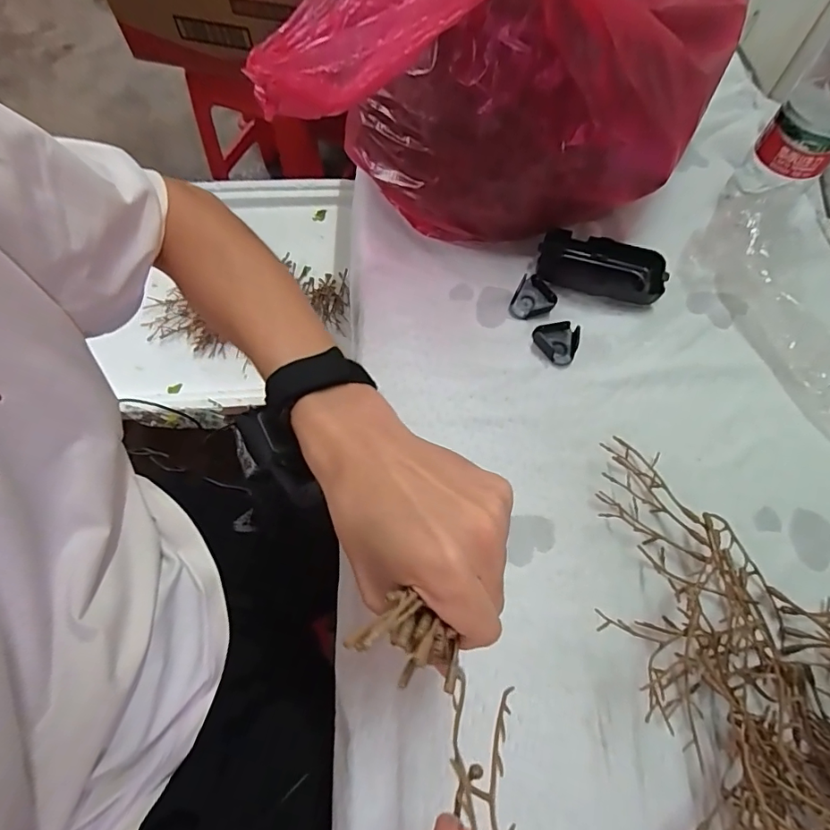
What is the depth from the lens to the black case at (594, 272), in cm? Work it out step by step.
Opposite edges: (538, 252), (667, 281)
Actual size across the view: about 11.9 cm
Apparent size = sqrt((667 - 538)^2 + (281 - 252)^2) = 132 px
Focal length: about 500 px
Distance = focal length * actual size / apparent size = 500 * 11.9 / 132 = 45.1 cm
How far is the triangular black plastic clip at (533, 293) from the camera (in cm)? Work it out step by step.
Opposite edges: (536, 274), (513, 317)
Actual size across the view: about 4.3 cm
Apparent size = sqrt((536 - 513)^2 + (317 - 274)^2) = 49 px
Distance = focal length * actual size / apparent size = 500 * 4.3 / 49 = 43.9 cm
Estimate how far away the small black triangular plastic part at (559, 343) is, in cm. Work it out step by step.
Opposite edges: (532, 338), (580, 338)
Actual size across the view: about 4.1 cm
Apparent size = 580 - 532 = 48 px
Distance = focal length * actual size / apparent size = 500 * 4.1 / 48 = 42.7 cm
